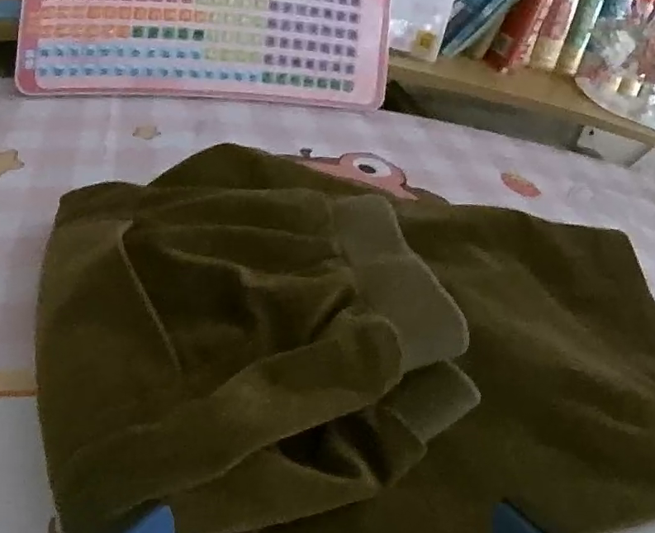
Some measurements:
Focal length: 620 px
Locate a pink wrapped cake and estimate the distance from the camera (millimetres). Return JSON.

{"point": null, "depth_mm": null}

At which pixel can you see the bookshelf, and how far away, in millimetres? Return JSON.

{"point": [540, 88], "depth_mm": 659}

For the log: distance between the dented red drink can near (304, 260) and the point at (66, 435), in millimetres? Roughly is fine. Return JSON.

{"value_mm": null}

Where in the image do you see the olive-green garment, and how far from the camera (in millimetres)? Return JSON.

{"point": [334, 360], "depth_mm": 207}

